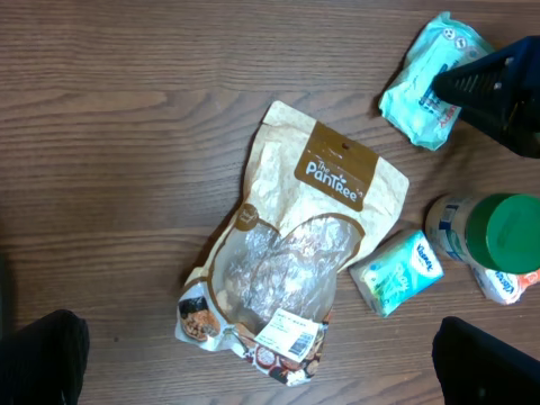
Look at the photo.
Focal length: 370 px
If y counts upward from the bottom of the image, does max(y of the green cap located at (512,234), y of the teal-green wrapper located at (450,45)) equal the y of the green cap located at (512,234)?
1. no 2. yes
-> 1. no
A curtain is lowered over the photo from its top edge. Which of the teal-green wrapper or the green cap located at (512,234) gets covered first?
1. the green cap 2. the teal-green wrapper
-> 2. the teal-green wrapper
To move the teal-green wrapper to the centre of the picture, should it be slid right or left?
1. left 2. right
-> 1. left
After flipping this image so top swaps with bottom, is the green cap located at (512,234) on the left or right?
1. right 2. left
-> 1. right
